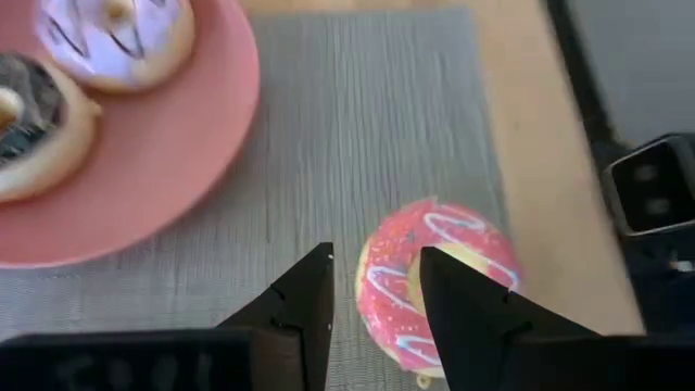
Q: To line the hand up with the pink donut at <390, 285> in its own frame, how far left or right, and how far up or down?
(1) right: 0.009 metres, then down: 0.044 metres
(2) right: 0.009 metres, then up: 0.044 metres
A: (1)
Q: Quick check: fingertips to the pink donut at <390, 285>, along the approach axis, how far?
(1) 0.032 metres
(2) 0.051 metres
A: (2)
